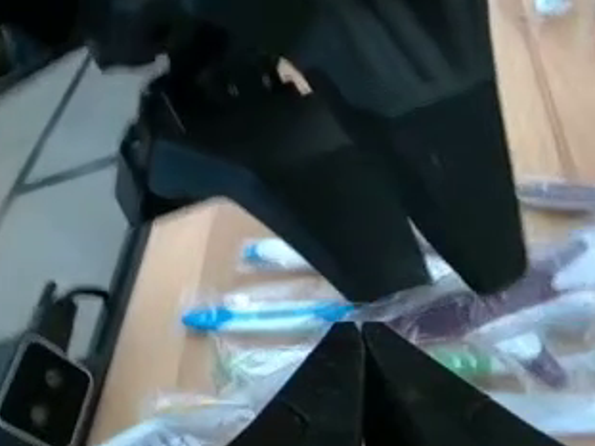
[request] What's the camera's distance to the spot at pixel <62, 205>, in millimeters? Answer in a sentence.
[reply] The spot at pixel <62, 205> has a depth from the camera of 2139 mm.
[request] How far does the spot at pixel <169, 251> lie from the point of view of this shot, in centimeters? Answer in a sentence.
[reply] In camera coordinates, the spot at pixel <169, 251> has a depth of 35 cm.
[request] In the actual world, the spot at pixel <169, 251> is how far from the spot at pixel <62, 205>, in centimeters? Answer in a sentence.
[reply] The direct distance between the spot at pixel <169, 251> and the spot at pixel <62, 205> works out to 194 cm.
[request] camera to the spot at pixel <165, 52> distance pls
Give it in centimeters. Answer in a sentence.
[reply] In this image, the depth of the spot at pixel <165, 52> is roughly 15 cm.
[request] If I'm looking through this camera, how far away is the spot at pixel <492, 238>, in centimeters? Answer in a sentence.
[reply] The z-distance from the camera to the spot at pixel <492, 238> is 11 cm.
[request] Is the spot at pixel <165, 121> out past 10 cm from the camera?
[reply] yes
